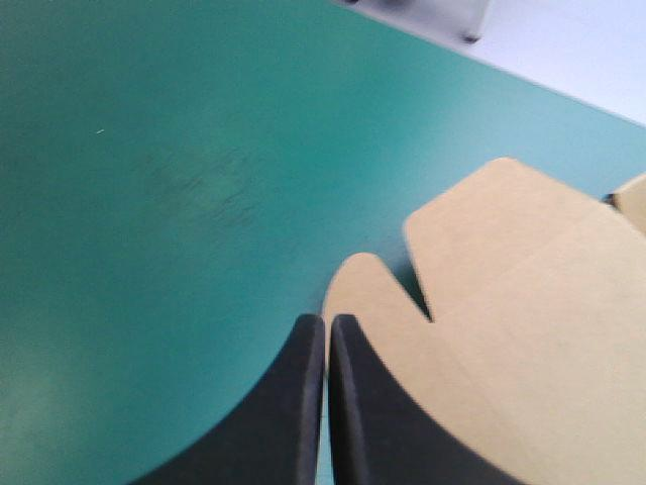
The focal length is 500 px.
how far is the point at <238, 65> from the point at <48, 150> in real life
258 millimeters

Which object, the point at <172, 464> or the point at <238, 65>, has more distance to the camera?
the point at <238, 65>

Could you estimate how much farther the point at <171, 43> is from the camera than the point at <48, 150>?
119 millimeters

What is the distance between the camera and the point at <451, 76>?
680 millimeters

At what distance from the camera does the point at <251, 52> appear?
692 millimeters

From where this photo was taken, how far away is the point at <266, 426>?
73 millimeters

